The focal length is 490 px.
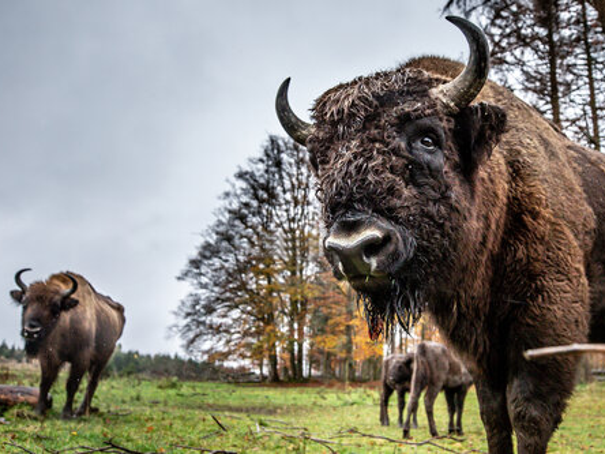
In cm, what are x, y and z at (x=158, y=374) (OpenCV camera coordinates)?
(-762, 784, 2664)

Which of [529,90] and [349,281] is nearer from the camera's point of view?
[349,281]

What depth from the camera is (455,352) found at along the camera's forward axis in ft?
11.1

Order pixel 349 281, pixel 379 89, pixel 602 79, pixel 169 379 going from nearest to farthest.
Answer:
pixel 349 281
pixel 379 89
pixel 602 79
pixel 169 379

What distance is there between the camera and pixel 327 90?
3.33 m

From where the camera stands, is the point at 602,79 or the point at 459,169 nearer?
the point at 459,169

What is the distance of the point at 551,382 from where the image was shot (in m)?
2.74

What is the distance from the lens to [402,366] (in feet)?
36.3

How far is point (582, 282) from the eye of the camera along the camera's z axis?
3.04m

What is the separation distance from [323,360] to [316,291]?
521cm

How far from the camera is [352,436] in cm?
770

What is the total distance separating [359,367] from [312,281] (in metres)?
8.95

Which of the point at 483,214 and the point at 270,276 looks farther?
the point at 270,276

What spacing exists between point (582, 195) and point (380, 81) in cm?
179

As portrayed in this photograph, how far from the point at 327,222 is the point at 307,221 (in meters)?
23.8

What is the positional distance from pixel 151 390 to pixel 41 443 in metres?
13.2

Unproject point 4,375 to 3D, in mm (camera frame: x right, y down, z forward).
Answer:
(-7338, 3671, 12537)

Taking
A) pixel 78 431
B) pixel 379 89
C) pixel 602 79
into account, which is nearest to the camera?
pixel 379 89

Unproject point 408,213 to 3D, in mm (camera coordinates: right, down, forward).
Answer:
(547, -70, 2518)

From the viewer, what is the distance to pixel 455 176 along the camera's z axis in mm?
2828

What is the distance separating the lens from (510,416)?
2948 millimetres

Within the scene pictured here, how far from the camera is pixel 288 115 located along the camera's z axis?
3487mm

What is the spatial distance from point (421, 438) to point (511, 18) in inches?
388
